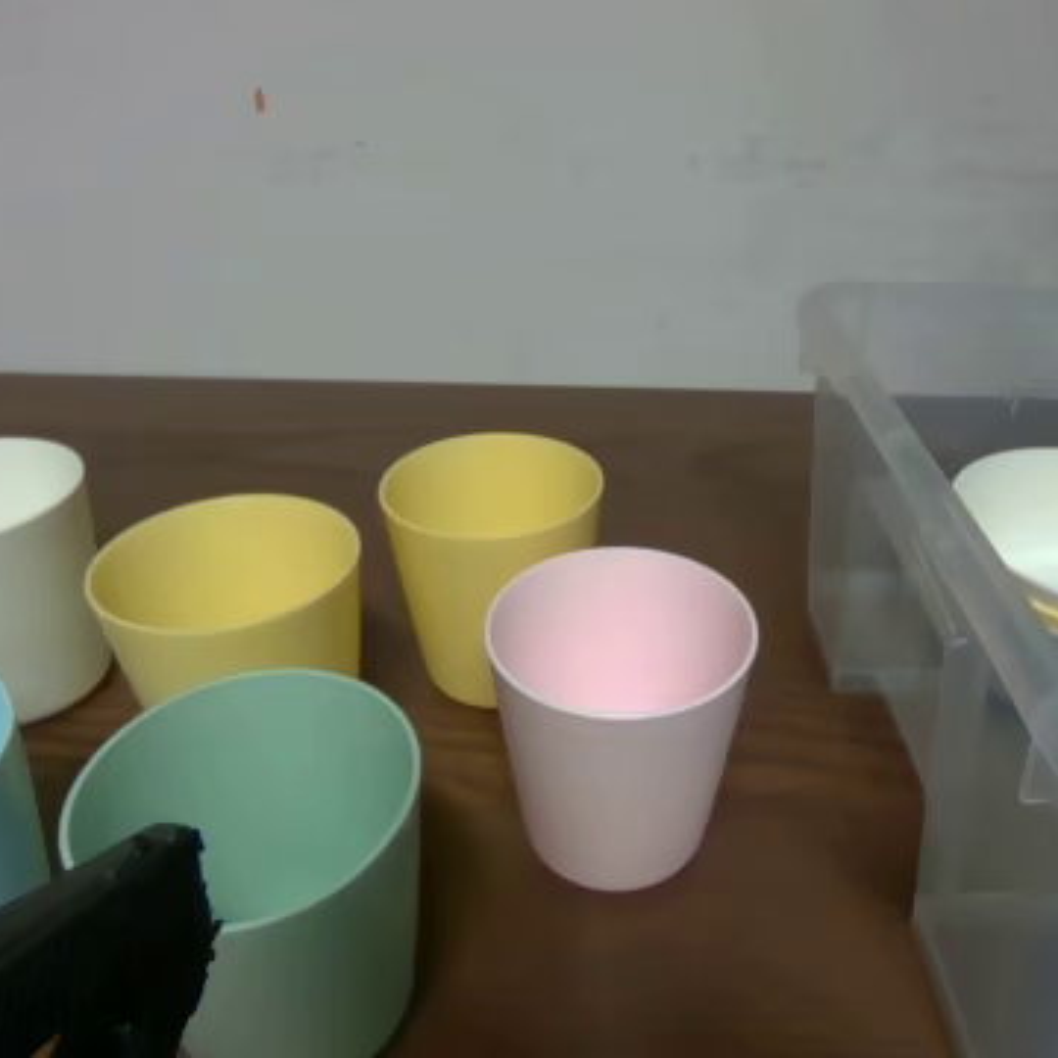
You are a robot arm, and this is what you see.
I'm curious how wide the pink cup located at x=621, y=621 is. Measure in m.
0.064
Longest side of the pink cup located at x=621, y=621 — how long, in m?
0.099
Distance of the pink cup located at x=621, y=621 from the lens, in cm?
30.4
